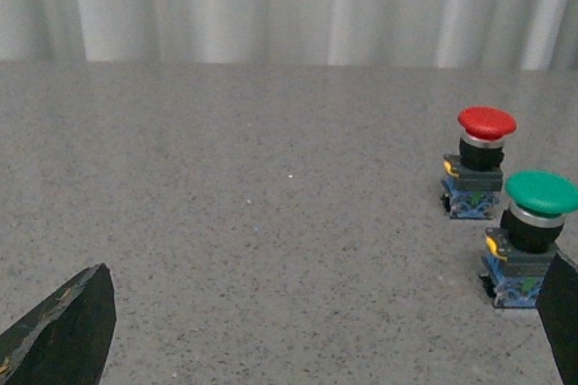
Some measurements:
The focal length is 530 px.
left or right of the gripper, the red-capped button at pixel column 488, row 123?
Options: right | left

right

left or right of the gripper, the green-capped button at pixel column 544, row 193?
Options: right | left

right

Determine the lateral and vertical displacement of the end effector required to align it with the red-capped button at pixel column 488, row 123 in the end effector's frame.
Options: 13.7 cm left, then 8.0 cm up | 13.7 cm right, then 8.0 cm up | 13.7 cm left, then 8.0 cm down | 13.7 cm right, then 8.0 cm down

13.7 cm right, then 8.0 cm down

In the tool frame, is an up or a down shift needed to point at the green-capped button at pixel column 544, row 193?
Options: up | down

down

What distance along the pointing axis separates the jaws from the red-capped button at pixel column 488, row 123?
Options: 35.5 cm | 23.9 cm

23.9 cm

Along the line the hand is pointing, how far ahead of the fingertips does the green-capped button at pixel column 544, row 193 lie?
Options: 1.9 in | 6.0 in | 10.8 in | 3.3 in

6.0 in

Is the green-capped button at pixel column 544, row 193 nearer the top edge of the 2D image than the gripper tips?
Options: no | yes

yes

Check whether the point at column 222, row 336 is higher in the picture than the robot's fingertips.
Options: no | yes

no

